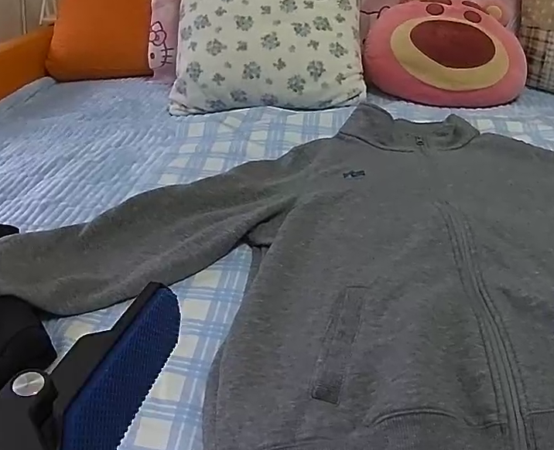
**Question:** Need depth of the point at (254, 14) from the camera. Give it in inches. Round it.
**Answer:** about 35 inches

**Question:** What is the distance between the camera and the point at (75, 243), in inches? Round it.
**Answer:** about 22 inches

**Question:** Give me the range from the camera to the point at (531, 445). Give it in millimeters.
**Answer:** about 278 millimeters

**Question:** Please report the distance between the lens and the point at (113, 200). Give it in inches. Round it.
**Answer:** about 26 inches

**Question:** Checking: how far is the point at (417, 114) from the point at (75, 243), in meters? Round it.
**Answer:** about 0.64 meters

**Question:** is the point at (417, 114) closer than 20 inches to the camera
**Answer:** no

